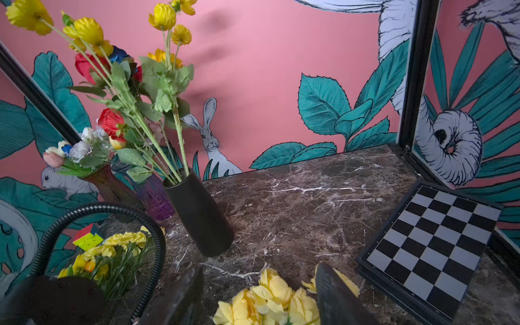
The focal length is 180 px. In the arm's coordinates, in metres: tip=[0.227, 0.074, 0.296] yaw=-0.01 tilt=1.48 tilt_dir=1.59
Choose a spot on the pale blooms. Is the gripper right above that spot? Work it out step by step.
Pale blooms: at (270, 298)
Where the gripper would land: below the picture
Offset right in the picture ≈ -0.040 m
Offset up in the picture ≈ 0.074 m
Picture right, in the arm's axes = (cos(yaw), sin(yaw)) = (cos(-0.01), sin(-0.01)) = (1.000, -0.010)
Picture up, in the arm's axes = (-sin(yaw), cos(yaw)) = (0.010, 1.000)
Move = offset right * picture right + offset up * picture up = -0.040 * (1.000, -0.010) + 0.074 * (0.010, 1.000) = (-0.039, 0.074) m
Target = tip + move = (0.227, 0.074) + (-0.039, 0.074) = (0.188, 0.148) m
Distance to move = sqrt((-0.039)^2 + 0.074^2) = 0.084 m
Lined up (within 0.02 m)? 0.084 >= 0.02, so no
